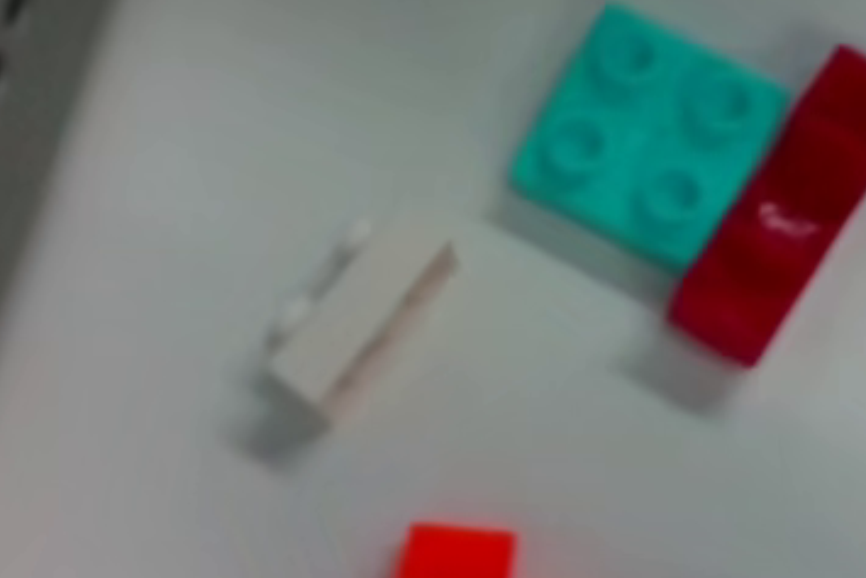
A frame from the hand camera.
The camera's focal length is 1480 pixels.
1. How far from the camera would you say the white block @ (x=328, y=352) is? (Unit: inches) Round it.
8 inches
